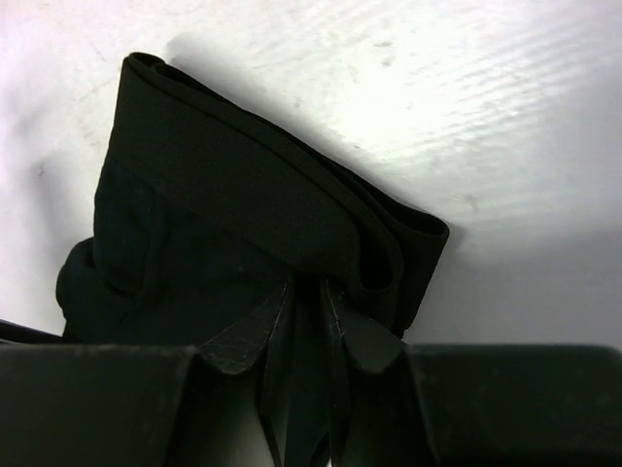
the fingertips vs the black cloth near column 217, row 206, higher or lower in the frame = lower
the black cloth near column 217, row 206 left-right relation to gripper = left
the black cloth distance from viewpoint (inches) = 6
